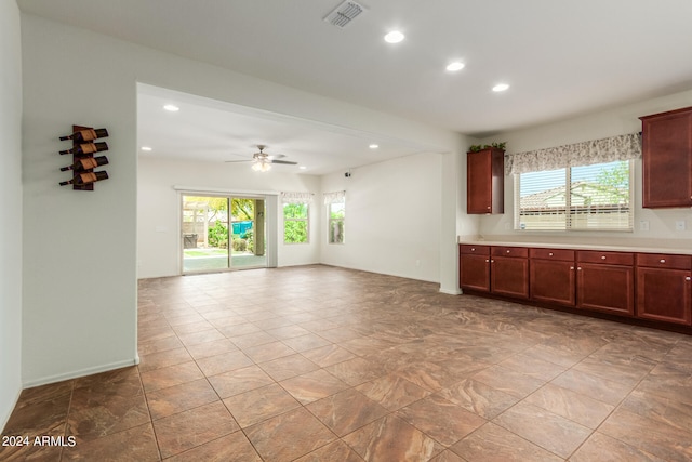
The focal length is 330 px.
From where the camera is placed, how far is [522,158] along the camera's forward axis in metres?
5.27

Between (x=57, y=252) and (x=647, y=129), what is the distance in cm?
604

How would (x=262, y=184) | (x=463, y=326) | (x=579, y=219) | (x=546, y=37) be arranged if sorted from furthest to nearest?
(x=262, y=184) → (x=579, y=219) → (x=463, y=326) → (x=546, y=37)

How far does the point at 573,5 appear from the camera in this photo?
234cm

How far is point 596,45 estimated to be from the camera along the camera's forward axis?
284 cm

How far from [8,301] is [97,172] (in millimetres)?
1053

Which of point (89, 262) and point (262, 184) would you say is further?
point (262, 184)

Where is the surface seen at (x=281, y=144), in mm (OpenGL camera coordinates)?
(-1198, 1611, -6203)

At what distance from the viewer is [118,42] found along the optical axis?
2.74 m

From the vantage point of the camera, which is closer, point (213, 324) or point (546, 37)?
point (546, 37)

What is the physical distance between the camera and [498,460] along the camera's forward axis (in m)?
1.66

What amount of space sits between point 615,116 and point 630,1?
2586 mm

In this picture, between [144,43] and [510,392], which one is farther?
[144,43]

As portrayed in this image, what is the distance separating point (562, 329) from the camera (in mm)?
3768

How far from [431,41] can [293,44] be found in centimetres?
117

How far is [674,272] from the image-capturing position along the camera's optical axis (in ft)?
11.8

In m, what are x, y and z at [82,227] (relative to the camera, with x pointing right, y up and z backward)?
(-2.04, 0.03, -2.58)

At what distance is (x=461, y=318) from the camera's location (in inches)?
164

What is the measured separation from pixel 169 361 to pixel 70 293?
3.05 ft

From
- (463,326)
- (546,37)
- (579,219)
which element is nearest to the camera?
(546,37)

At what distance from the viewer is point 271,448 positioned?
1.75 meters

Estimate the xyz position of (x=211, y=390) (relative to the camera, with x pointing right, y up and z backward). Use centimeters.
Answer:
(-97, -114, -239)

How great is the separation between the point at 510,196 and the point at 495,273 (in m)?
1.33
